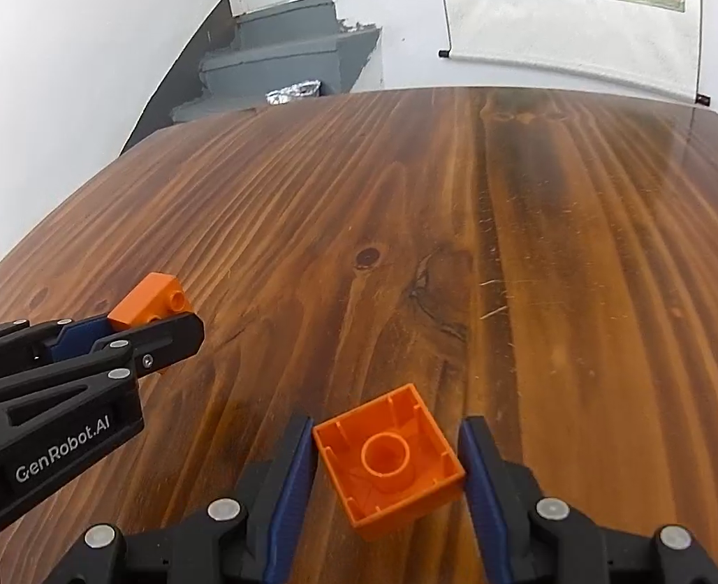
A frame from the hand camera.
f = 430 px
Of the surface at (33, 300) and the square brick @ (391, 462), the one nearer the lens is the square brick @ (391, 462).
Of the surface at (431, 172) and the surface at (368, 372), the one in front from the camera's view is the surface at (368, 372).
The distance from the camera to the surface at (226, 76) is 162.7 cm.
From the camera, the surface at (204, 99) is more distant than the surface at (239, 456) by 154.6 cm.
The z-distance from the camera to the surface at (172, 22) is 147.5 cm.
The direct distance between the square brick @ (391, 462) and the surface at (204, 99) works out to 198.4 cm.
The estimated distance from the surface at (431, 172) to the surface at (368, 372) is 21.1 cm.
